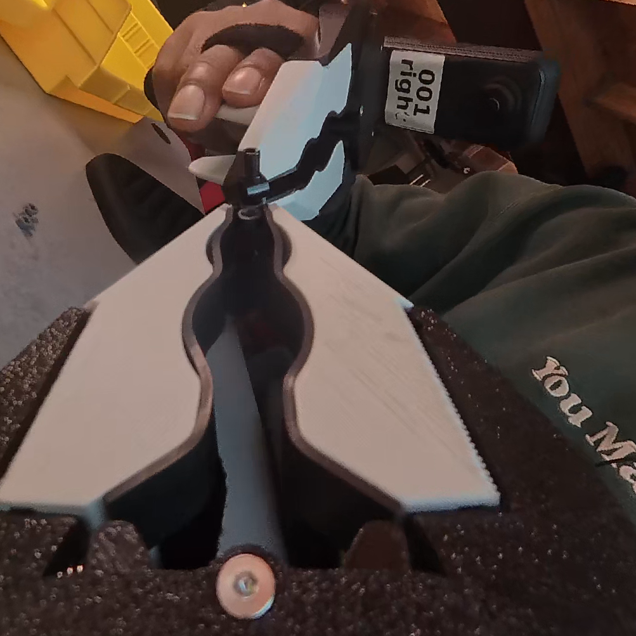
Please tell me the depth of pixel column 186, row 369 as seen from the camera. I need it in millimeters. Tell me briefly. Pixel column 186, row 369 sits 82 millimeters from the camera.
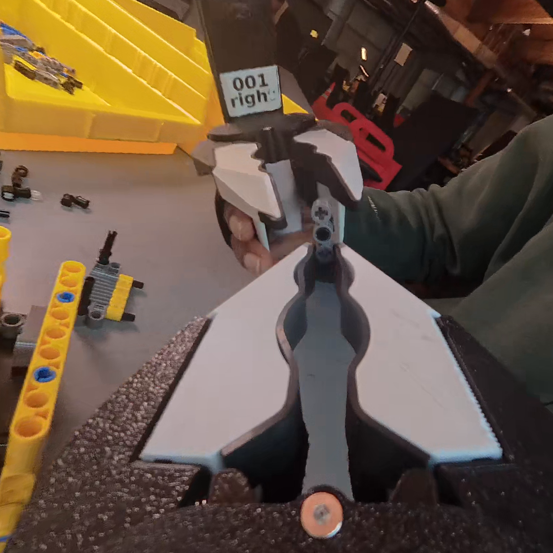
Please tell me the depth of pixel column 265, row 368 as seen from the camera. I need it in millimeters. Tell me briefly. Pixel column 265, row 368 sits 82 millimeters from the camera.
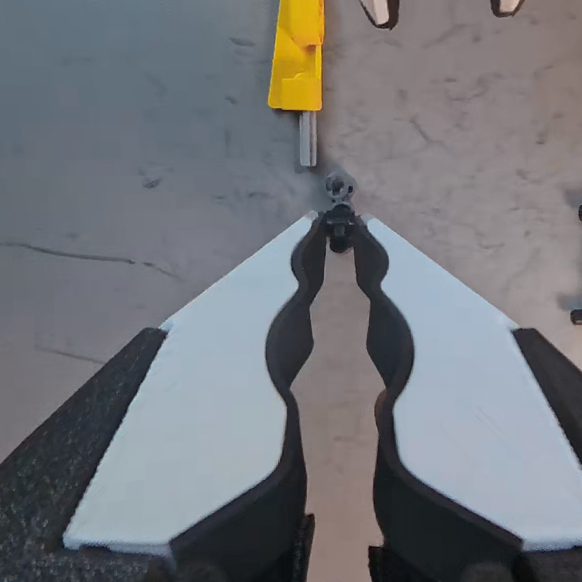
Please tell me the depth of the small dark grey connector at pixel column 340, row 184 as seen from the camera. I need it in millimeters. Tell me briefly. The small dark grey connector at pixel column 340, row 184 sits 162 millimeters from the camera.
